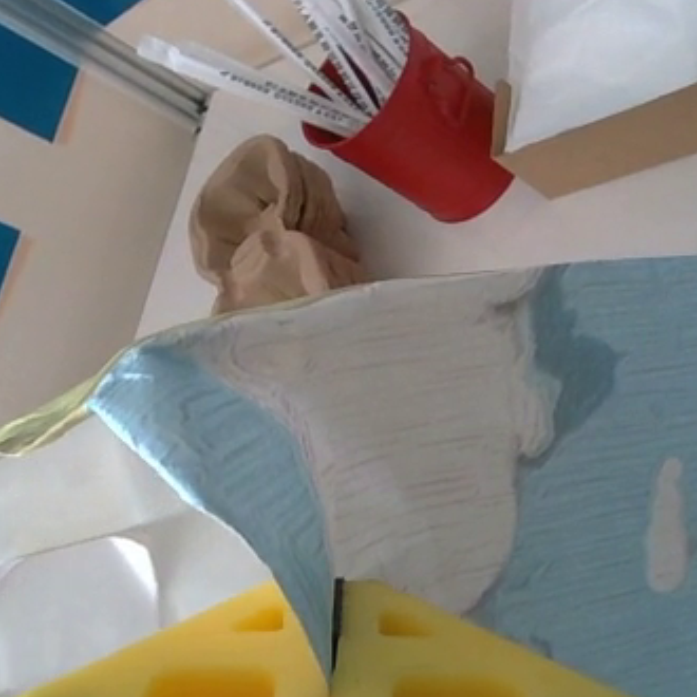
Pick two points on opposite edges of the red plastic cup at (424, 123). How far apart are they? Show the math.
Actual size ≈ 9.1 cm
Edges: (387, 187), (464, 58)
Size in the image = √((464 - 387)² + (187 - 58)²) = 150 px
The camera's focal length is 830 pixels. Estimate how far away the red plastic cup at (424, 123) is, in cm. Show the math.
Depth = focal length · actual size / size in the image = 830 · 9.1 / 150 = 50.4 cm
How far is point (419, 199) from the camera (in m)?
0.552
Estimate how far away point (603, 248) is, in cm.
46.9
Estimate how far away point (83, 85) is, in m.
0.961
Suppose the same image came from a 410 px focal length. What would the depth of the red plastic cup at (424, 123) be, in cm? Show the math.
Depth = focal length · actual size / size in the image = 410 · 9.1 / 150 = 24.9 cm
